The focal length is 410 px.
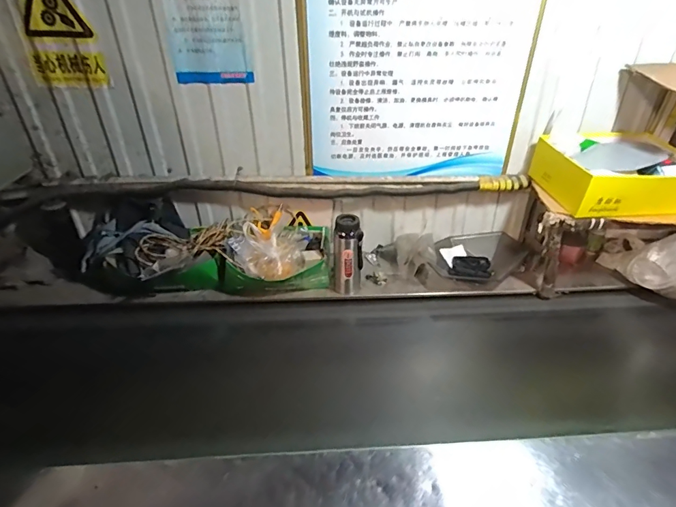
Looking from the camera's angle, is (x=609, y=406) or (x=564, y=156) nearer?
(x=564, y=156)

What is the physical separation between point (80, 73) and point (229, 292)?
51.94 inches

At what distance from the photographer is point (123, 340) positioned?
132.0 cm

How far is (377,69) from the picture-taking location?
1.12m

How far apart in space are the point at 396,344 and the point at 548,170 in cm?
67.1

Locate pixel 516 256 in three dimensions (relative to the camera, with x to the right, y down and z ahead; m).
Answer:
(0.574, 0.010, 1.319)

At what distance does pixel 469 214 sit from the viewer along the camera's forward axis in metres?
1.40

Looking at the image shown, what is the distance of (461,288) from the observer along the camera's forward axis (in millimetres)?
1288

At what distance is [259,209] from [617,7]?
3.826ft

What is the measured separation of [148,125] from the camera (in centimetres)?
151.0

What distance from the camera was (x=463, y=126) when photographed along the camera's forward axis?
1.21 m

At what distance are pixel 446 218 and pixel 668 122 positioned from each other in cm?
69.9

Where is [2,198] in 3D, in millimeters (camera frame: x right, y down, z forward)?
(-1266, -207, 1594)

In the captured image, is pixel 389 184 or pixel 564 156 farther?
pixel 389 184

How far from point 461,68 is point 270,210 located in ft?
2.45

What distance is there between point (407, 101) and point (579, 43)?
0.47 metres

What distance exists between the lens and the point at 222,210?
1527mm

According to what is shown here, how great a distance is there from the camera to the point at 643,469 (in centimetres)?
76.6

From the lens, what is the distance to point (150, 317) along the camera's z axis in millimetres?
1339

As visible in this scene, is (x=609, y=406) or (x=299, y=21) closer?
(x=299, y=21)

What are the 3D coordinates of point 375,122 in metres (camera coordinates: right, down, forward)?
(0.110, -0.385, 1.213)
